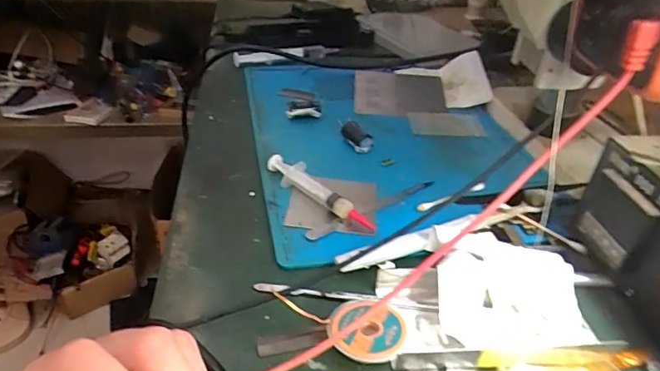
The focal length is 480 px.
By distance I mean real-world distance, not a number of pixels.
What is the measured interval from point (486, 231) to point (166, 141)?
1273mm

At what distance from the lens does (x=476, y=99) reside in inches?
19.98

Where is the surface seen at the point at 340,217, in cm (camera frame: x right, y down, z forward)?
(0.8, 2.4, 35.2)

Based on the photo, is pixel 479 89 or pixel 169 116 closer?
pixel 479 89

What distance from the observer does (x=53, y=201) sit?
1435mm

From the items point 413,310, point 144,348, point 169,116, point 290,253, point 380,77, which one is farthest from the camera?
point 169,116

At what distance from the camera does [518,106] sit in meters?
0.48

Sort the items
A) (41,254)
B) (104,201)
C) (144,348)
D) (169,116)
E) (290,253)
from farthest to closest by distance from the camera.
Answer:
(104,201) → (41,254) → (169,116) → (290,253) → (144,348)

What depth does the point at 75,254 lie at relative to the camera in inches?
48.57

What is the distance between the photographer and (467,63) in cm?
52.0

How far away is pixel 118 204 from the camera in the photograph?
1.39 m

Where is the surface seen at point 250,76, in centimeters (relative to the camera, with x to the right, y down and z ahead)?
(-9.7, -13.2, 58.2)

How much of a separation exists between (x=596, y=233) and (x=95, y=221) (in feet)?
4.45

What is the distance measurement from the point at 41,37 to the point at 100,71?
0.15 metres

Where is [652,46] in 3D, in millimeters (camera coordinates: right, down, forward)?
(152, -65, 229)

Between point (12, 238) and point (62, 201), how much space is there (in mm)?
274

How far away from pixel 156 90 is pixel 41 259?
0.54 metres

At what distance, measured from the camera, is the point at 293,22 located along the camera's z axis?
65.3 cm

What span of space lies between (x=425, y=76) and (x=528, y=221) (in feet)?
0.79

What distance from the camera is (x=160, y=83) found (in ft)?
3.25

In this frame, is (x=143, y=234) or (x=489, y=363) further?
(x=143, y=234)

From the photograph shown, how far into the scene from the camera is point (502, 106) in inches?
19.18

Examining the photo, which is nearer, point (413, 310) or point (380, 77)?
point (413, 310)
